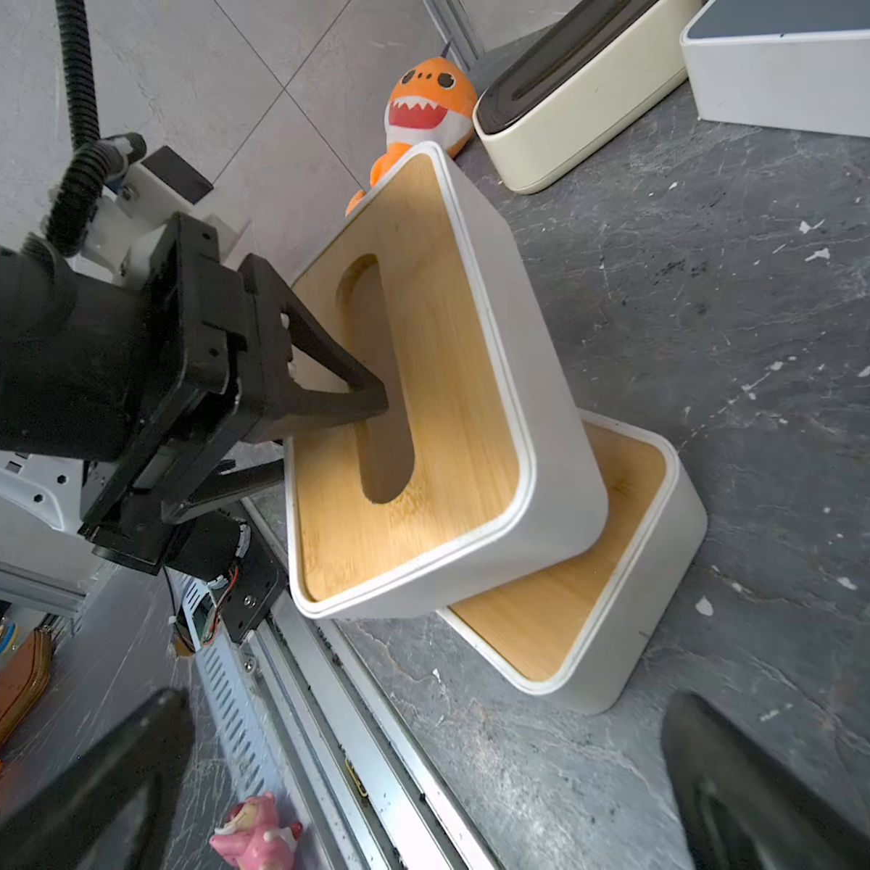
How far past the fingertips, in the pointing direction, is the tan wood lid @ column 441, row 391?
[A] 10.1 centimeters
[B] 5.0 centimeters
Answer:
[A] 10.1 centimeters
